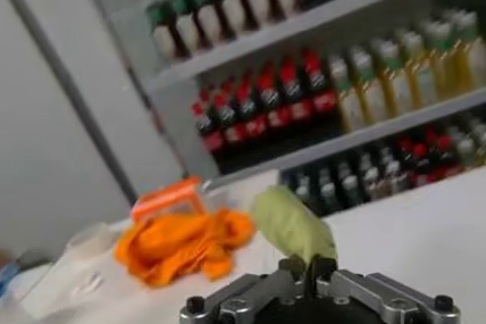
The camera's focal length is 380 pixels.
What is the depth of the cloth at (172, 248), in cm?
67.3
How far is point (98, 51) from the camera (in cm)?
160.2
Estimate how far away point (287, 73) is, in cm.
107.4
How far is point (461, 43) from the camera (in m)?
1.024
